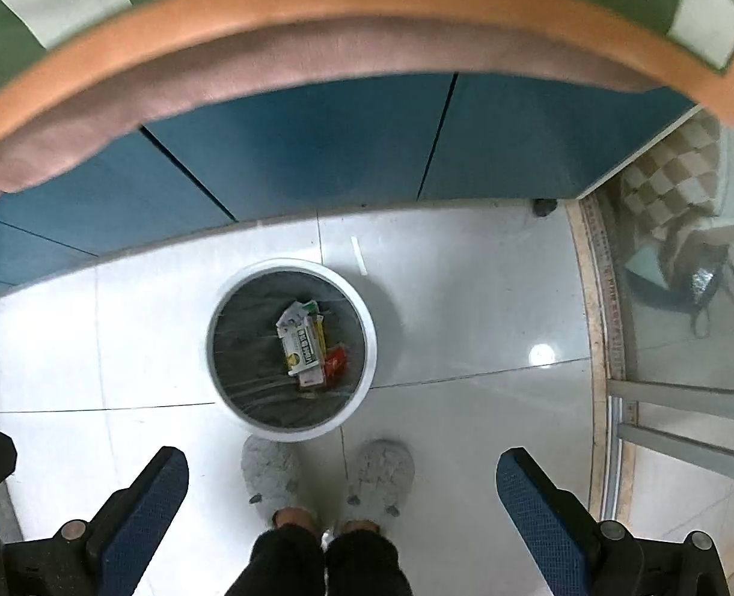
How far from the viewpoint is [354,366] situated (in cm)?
54.4

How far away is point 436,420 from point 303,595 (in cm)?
44.2

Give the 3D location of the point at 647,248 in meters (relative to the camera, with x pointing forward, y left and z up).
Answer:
(0.626, -0.608, 0.129)

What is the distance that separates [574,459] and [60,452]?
1363 millimetres

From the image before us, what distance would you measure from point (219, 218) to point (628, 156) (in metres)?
0.721

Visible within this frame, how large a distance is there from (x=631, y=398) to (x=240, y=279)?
80.5cm

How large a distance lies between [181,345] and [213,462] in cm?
27.2

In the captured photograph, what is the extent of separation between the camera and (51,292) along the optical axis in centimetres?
75.0

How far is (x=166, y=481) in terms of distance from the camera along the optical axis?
8.4cm

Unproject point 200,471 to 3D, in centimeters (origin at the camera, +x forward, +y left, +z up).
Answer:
(70.3, 37.5, -38.6)

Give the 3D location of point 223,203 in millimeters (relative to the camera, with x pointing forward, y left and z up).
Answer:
(568, 233, 161)

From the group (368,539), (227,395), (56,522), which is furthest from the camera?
(56,522)

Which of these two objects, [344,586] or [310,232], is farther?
[310,232]

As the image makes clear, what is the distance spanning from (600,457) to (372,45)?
0.953 m

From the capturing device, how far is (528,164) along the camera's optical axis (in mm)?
530

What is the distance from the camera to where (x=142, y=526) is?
0.068 metres

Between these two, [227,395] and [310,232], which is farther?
[310,232]

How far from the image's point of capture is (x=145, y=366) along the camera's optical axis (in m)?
0.732

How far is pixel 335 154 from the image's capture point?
470 mm

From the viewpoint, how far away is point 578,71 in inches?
8.69

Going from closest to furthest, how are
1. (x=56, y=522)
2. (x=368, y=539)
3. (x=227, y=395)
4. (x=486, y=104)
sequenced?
(x=486, y=104), (x=227, y=395), (x=368, y=539), (x=56, y=522)

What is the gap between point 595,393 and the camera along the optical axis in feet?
2.425

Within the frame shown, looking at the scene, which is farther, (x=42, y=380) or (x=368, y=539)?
(x=42, y=380)
